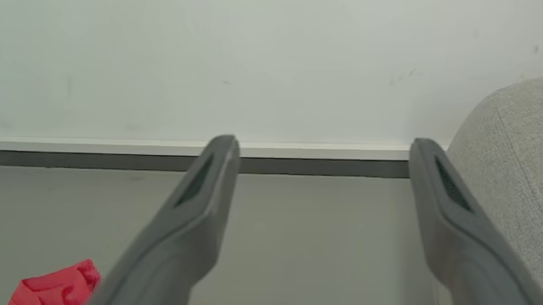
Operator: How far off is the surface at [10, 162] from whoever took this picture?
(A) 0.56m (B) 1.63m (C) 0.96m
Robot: (C) 0.96m
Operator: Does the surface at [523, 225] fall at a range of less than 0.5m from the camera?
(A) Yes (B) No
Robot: (A) Yes
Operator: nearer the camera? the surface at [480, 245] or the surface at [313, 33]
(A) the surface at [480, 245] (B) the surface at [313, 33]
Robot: (A) the surface at [480, 245]
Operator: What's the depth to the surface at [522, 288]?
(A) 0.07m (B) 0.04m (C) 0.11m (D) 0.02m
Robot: (A) 0.07m
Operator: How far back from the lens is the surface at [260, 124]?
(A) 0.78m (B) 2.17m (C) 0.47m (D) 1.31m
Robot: (A) 0.78m
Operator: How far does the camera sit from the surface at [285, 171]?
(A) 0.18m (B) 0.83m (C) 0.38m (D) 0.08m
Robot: (B) 0.83m
